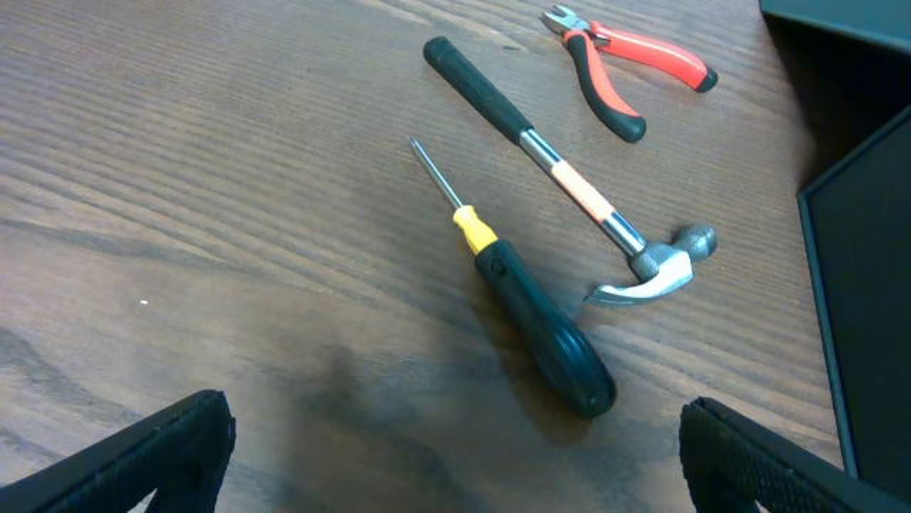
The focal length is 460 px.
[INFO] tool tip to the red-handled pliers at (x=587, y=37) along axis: 8.9 inches
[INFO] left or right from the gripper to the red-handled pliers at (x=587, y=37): right
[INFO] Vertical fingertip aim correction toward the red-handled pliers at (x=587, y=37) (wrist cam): up
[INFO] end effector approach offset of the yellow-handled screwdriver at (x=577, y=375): 2.4 inches
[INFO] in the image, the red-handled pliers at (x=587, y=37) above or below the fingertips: above
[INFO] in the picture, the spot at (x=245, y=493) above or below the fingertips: below
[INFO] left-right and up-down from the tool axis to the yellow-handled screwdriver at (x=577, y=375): right 1.7 inches, down 1.6 inches
